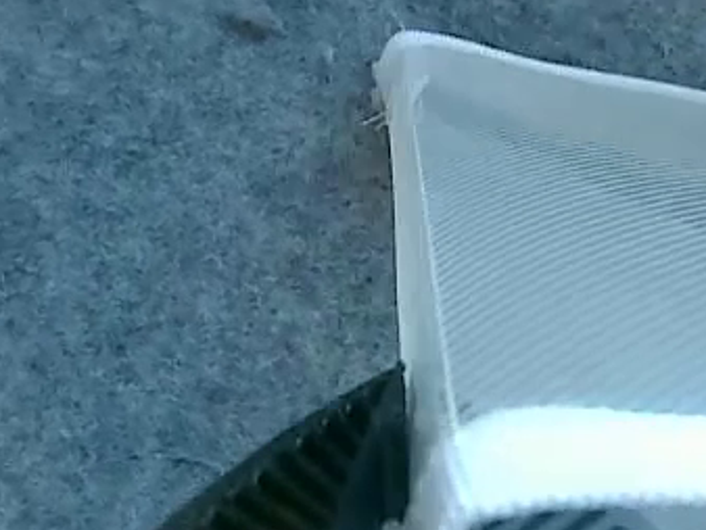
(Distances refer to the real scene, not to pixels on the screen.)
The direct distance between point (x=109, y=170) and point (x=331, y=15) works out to 9 centimeters.
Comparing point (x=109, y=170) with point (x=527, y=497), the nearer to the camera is point (x=527, y=497).
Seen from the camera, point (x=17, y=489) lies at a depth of 29 centimeters.
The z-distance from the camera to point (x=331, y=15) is 30 centimeters.
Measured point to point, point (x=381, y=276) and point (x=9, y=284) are 11 centimeters apart.
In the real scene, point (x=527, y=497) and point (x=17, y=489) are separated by 23 centimeters, point to point.
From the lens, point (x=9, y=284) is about 30 centimeters away.
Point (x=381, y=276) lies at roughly 29 centimeters from the camera.
